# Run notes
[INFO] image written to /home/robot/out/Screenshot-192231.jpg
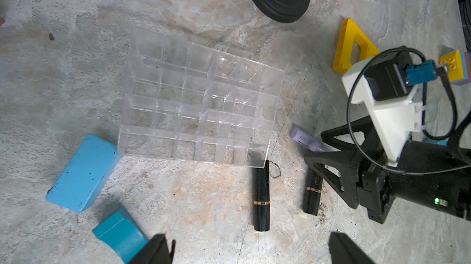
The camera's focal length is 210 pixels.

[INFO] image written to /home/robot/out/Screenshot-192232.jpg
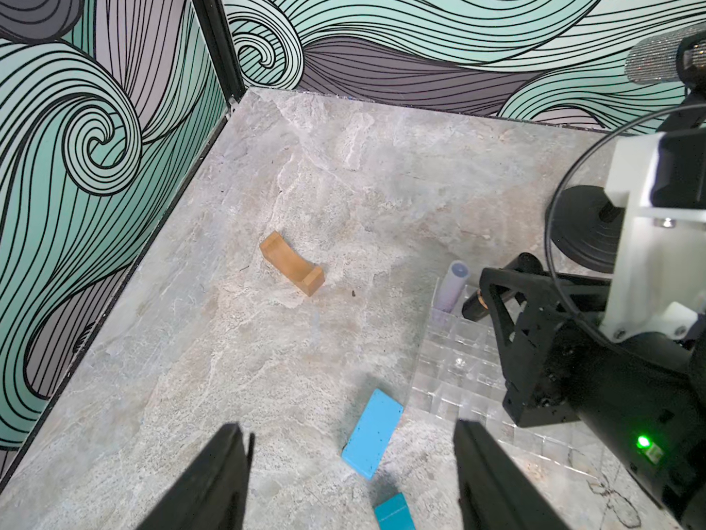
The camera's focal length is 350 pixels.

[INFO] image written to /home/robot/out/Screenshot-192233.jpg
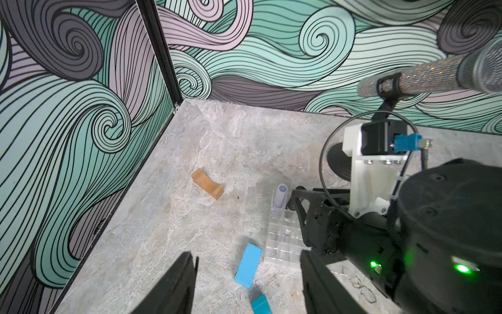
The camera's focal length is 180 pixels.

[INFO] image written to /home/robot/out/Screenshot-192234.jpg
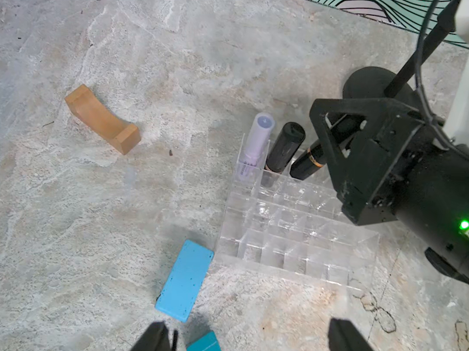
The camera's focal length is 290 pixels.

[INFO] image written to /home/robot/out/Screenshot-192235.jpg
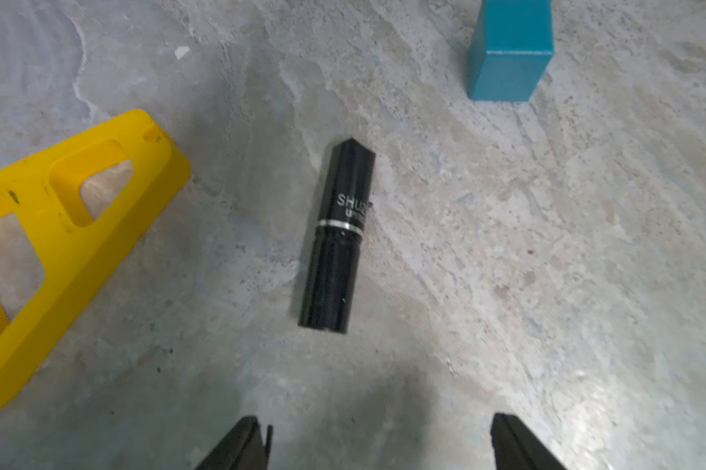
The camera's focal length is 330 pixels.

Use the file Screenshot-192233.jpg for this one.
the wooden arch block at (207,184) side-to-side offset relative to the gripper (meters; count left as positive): 0.09
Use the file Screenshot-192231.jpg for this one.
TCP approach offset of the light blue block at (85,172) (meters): 0.08
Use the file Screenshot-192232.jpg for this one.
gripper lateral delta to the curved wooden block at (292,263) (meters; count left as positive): 0.06
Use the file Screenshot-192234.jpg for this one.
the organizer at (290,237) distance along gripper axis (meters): 0.18
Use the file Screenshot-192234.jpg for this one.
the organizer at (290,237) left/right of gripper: right
